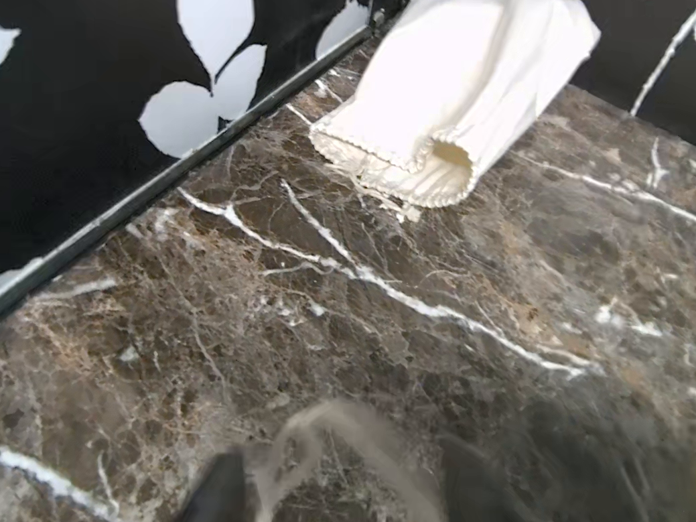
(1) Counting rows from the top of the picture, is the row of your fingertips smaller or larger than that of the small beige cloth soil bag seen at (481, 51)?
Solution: The row number is larger for the fingertips.
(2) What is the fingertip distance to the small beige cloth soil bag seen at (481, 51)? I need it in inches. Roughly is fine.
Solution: My estimate: 12 inches.
